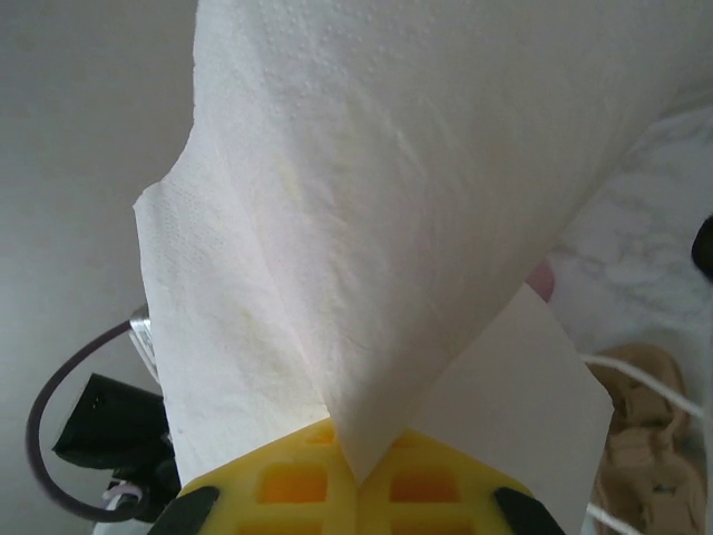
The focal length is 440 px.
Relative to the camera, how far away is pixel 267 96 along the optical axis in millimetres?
89

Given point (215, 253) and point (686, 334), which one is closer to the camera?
point (215, 253)

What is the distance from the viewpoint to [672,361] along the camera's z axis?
0.441m

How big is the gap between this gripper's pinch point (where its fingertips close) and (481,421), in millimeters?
45

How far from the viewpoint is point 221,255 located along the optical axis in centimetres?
12.7

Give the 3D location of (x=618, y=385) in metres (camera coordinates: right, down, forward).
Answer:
(0.307, 0.133, 0.507)

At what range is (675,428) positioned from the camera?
41.5 centimetres

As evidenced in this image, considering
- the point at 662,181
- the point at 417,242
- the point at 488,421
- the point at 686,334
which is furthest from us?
the point at 662,181

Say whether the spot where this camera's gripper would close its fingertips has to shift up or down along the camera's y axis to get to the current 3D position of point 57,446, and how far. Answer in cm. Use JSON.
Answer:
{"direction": "down", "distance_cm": 8.0}

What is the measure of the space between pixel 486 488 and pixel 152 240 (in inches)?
4.92

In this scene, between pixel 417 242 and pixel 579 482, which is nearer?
pixel 417 242

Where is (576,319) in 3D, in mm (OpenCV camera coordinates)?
(311, 68, 616)

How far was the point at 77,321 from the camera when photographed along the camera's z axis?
0.749 metres

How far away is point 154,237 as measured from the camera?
143mm

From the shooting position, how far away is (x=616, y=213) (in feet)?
2.085

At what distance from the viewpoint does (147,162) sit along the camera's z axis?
733 mm

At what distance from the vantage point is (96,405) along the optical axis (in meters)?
0.300

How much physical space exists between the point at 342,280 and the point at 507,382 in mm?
75

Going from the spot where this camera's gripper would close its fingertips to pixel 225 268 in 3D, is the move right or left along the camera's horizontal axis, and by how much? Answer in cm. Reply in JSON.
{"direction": "left", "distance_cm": 3.8}

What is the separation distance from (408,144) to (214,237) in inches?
2.77

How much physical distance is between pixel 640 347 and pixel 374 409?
1.653ft

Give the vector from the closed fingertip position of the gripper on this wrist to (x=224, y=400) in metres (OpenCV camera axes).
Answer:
(-0.038, 0.001, 0.031)

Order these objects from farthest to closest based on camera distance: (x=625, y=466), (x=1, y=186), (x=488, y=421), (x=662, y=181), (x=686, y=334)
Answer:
(x=1, y=186), (x=662, y=181), (x=686, y=334), (x=625, y=466), (x=488, y=421)

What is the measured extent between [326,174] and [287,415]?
6.1cm

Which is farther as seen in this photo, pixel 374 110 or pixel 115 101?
pixel 115 101

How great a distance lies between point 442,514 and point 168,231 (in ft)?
0.388

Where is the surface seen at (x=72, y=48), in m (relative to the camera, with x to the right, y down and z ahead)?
(-0.444, -0.349, 0.680)
